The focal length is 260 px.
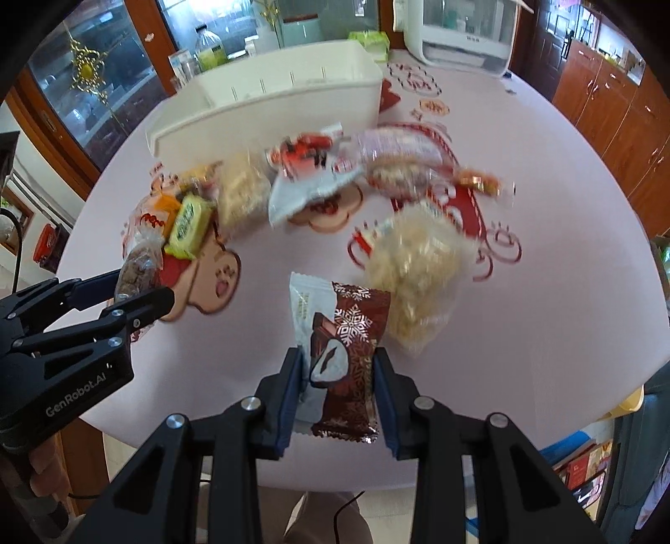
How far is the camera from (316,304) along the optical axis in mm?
118

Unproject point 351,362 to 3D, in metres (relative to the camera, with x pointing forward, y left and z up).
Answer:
(0.107, -0.007, -0.032)

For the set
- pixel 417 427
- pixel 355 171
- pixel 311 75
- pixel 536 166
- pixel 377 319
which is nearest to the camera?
pixel 417 427

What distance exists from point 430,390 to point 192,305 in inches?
8.57

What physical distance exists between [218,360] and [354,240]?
15.6cm

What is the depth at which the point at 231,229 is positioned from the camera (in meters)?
0.22

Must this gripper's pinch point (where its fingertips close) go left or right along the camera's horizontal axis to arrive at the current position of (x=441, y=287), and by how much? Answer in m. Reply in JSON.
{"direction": "right", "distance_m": 0.068}

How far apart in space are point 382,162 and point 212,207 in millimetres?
174

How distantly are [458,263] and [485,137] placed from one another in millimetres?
271

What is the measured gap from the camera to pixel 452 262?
155mm

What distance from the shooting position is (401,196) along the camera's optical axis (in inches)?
8.27

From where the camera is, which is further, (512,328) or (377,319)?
(512,328)

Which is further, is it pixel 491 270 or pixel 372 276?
pixel 491 270

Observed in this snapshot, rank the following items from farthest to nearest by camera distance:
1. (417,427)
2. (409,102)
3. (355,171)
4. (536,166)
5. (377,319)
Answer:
(409,102) → (536,166) → (355,171) → (377,319) → (417,427)

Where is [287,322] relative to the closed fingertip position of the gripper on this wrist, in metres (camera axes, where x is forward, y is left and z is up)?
(0.071, 0.039, 0.009)

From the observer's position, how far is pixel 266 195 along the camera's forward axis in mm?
210

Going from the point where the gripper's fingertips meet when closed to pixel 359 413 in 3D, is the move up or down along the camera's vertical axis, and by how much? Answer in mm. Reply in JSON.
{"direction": "down", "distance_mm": 18}

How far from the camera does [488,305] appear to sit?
18.7 centimetres

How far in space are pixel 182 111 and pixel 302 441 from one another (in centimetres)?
49.0

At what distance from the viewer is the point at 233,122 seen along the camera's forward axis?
9.16 inches

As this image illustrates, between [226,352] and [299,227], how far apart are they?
13.0 cm

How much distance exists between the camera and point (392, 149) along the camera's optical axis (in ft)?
0.70

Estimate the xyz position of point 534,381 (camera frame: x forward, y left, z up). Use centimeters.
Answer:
(15.7, -16.8, -7.9)

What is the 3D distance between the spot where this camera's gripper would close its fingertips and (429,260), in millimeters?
85

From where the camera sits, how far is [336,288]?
0.12 metres

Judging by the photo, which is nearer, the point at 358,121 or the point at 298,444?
the point at 298,444

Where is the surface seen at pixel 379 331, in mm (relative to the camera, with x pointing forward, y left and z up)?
(115, -20, -20)
